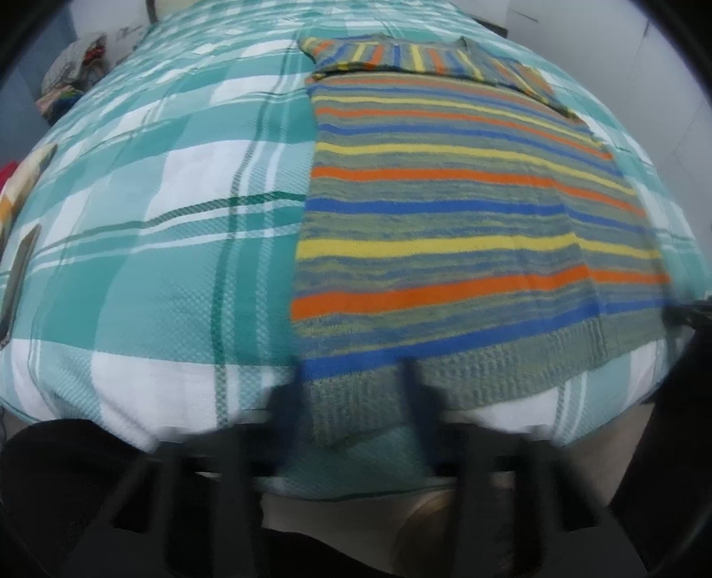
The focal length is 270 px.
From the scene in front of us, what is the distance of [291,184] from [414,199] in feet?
0.230

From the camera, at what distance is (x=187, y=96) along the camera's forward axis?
8.69 inches

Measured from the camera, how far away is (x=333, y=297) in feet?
0.377

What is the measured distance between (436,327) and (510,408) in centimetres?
5.3

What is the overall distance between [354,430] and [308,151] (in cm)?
16.2

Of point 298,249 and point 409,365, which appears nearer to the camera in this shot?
point 409,365

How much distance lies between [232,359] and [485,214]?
0.149 metres

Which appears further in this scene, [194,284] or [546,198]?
[546,198]

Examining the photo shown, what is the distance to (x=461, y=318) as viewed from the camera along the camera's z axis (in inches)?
4.47

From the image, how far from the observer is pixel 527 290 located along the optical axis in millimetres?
120

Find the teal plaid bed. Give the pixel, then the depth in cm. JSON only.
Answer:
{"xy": [155, 266], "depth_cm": 12.3}

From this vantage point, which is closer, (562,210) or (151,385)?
(151,385)

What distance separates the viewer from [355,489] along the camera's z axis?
89 millimetres

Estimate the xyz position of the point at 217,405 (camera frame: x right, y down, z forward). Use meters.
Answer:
(-0.055, 0.044, 0.094)

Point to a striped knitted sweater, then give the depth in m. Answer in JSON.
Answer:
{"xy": [445, 213], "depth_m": 0.138}

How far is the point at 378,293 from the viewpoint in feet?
0.384

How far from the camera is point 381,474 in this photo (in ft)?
0.296

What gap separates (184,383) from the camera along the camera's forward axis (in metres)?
0.096

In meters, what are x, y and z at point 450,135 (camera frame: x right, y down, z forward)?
(0.071, -0.118, 0.168)
